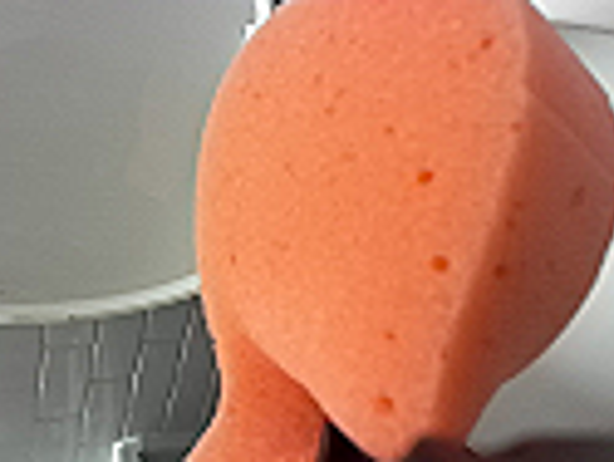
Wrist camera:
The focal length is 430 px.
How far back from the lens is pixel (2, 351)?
636 millimeters
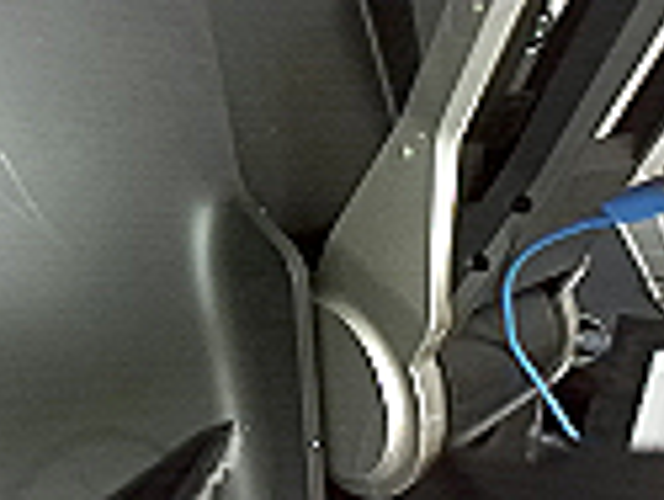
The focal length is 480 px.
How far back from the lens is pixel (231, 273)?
254 millimeters
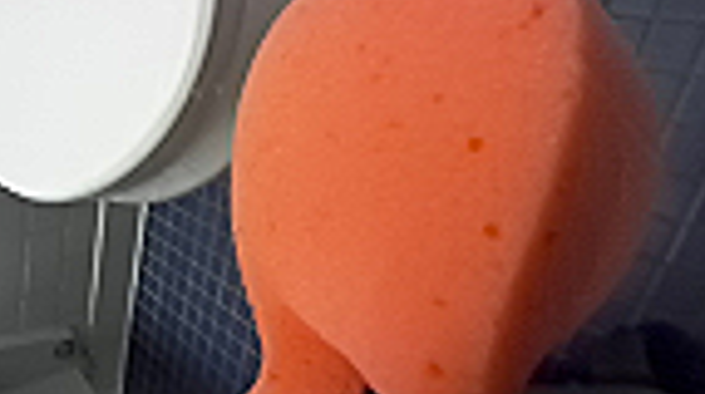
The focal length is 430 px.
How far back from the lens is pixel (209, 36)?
240 millimeters
